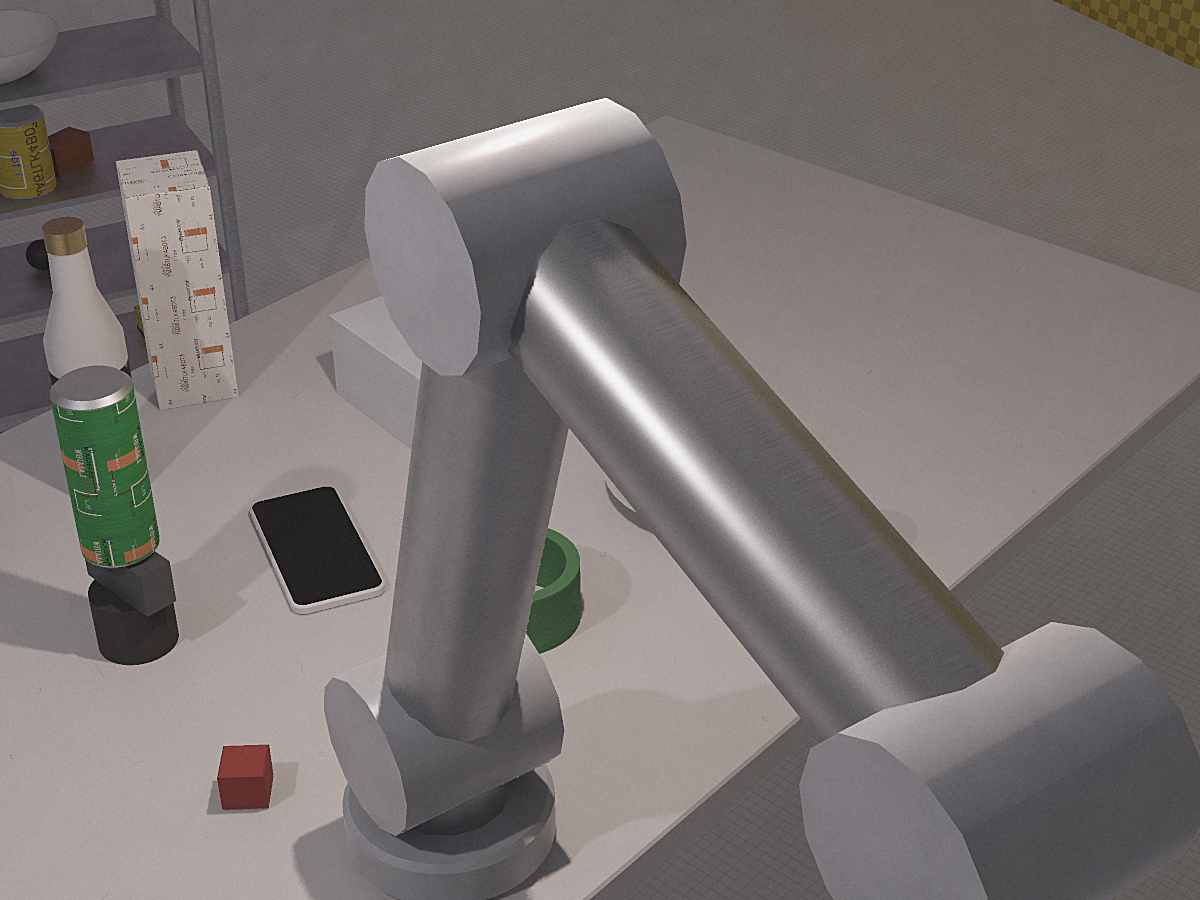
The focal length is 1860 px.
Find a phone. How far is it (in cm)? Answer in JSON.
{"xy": [316, 550], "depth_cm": 140.5}
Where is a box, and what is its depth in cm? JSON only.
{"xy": [178, 278], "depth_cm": 153.0}
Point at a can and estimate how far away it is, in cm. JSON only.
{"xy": [105, 465], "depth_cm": 121.6}
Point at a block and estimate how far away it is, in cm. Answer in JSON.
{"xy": [245, 777], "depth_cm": 117.1}
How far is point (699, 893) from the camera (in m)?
2.04
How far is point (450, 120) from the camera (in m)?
3.81
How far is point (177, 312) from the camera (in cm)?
154.6
